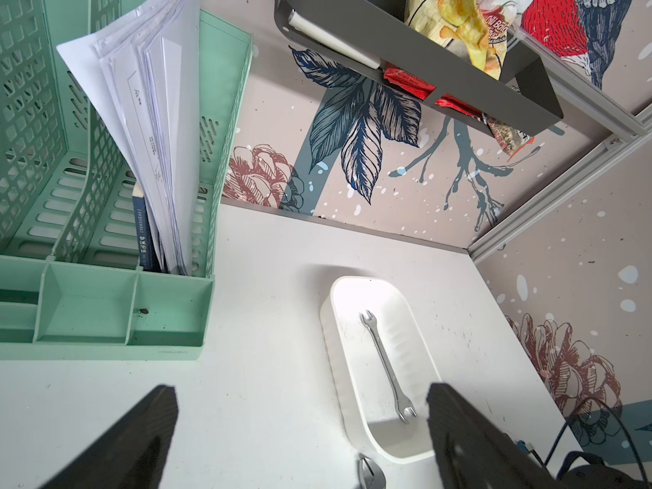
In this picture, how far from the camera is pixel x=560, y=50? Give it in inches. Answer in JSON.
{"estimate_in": 20}
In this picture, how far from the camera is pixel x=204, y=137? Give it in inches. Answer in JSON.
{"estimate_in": 18}
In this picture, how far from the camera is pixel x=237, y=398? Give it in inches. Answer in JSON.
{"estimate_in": 14}
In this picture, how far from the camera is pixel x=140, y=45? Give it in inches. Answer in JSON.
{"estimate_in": 7}
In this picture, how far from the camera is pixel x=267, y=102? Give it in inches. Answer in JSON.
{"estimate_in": 19}
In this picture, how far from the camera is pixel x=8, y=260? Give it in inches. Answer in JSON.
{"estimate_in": 10}
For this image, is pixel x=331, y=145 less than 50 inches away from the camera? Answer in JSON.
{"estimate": true}
